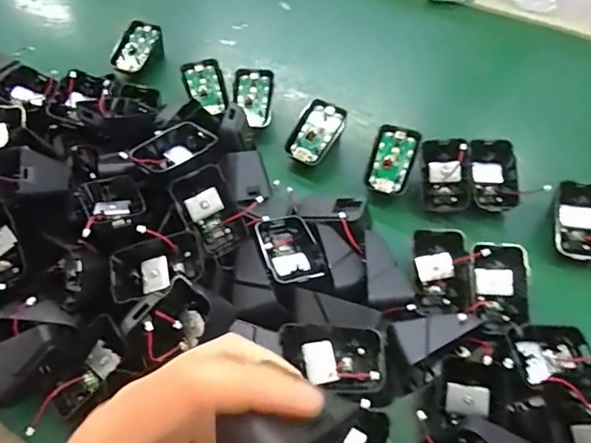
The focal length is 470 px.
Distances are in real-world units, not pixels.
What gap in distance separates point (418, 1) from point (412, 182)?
381mm

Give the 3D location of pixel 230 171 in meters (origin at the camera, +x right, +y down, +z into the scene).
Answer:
(-0.054, -0.042, 0.395)

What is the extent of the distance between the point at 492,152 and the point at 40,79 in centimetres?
45.8

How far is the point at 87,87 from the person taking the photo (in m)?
0.472

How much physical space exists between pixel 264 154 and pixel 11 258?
0.821 ft

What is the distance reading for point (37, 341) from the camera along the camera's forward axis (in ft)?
1.073

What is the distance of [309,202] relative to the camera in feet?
1.433

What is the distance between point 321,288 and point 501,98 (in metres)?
0.509

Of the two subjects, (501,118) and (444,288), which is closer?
(444,288)

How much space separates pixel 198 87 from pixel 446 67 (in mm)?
400

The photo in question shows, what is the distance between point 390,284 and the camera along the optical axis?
35.7 cm

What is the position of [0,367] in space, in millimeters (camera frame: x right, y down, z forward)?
(-205, 102, 328)

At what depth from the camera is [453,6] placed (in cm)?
68.4

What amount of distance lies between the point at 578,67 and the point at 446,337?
0.520 meters

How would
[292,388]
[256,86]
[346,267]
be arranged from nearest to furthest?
[292,388] → [346,267] → [256,86]

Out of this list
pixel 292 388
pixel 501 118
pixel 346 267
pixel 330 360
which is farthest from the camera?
pixel 501 118

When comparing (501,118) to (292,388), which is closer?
(292,388)

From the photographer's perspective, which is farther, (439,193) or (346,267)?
(439,193)

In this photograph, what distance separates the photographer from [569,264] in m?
0.424

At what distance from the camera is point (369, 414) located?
11.75 inches

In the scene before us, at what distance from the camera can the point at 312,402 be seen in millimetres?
154

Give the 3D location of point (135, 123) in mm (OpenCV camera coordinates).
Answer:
(-146, -90, 433)

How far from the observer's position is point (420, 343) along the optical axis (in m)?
0.328
